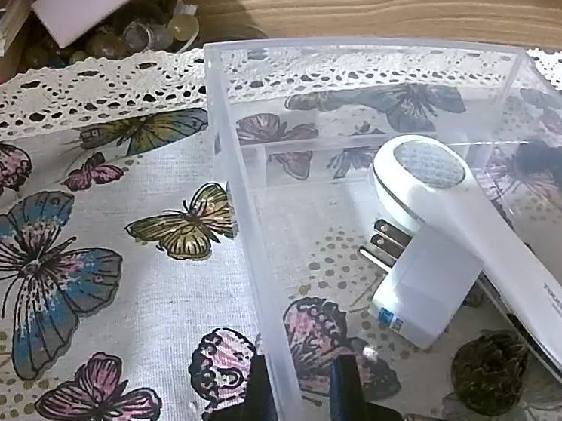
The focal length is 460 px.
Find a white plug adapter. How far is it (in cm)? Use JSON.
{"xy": [419, 295], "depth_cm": 16.1}
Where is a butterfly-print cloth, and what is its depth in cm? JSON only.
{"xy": [42, 257], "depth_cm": 18.7}
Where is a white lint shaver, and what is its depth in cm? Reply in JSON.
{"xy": [495, 250], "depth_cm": 18.3}
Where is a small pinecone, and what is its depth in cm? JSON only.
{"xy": [491, 374], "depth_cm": 16.8}
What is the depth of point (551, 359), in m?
0.167
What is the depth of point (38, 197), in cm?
20.3
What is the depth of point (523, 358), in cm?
17.1
